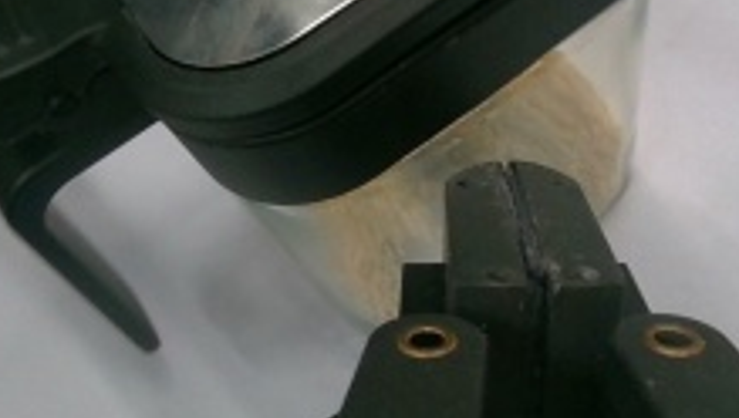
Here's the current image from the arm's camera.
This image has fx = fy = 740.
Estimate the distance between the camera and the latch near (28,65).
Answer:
10.4 cm
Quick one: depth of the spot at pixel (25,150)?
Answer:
11.9 cm
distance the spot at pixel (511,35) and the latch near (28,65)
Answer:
6.6 cm
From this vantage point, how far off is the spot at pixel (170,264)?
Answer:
18.1 cm
